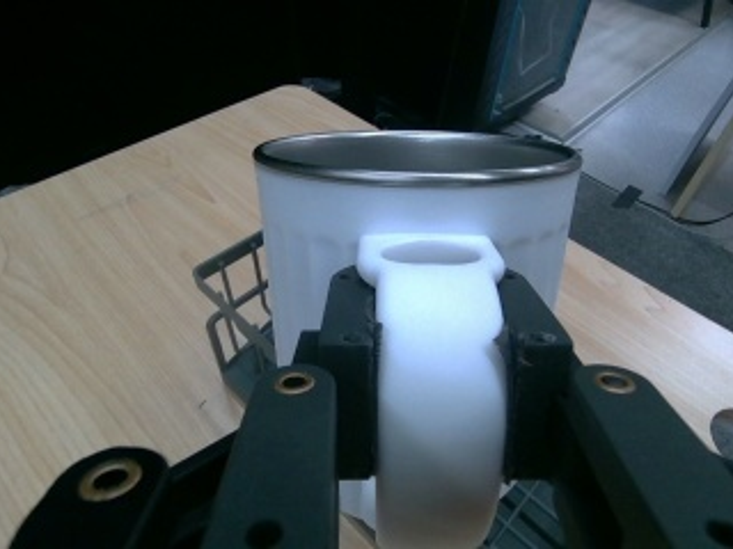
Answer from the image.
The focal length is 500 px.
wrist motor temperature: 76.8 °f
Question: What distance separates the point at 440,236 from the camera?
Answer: 0.104 m

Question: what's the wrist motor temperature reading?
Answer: 76.8 °f

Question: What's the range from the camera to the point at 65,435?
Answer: 0.299 m

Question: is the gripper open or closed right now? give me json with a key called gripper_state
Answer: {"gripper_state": "closed on the mug handle"}

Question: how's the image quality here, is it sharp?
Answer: it's a bit soft and grainy, with a dark background and a bright glow on the white handle.

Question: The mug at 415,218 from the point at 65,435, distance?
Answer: 0.292 m

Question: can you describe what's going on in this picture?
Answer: a black two-fingered gripper is holding a white mug with a metal rim by its handle, above a light wooden table. a grey-green wire basket sits behind and below the mug. the background is mostly dark on the left, with some floor visible on the right.

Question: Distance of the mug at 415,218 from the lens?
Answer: 0.102 m

